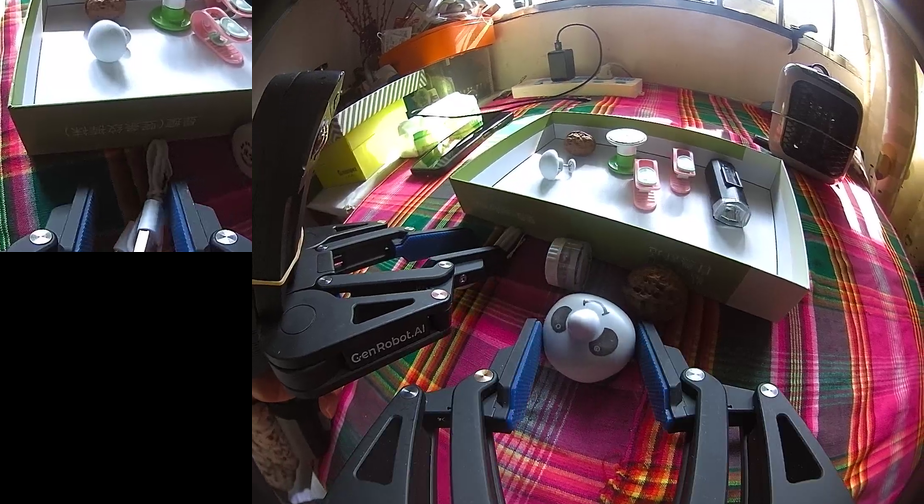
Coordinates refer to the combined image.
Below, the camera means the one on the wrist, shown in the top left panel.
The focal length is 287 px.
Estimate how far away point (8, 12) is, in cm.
22.0
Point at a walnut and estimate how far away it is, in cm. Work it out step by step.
Position in the image: (106, 3)
Endpoints: (84, 5), (125, 4)
Span in pixels = sqrt((125 - 84)**2 + (5 - 4)**2) = 41 px
True span ~ 2.9 cm
Depth = focal length * true span / span in pixels = 287 * 2.9 / 41 = 20.3 cm
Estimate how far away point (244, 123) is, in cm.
13.9
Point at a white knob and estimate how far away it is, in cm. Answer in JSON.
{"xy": [107, 40], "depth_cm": 16.7}
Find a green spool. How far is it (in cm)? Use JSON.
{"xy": [172, 3], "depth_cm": 19.2}
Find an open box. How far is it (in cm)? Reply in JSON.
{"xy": [198, 110], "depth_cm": 12.4}
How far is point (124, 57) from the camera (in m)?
0.183
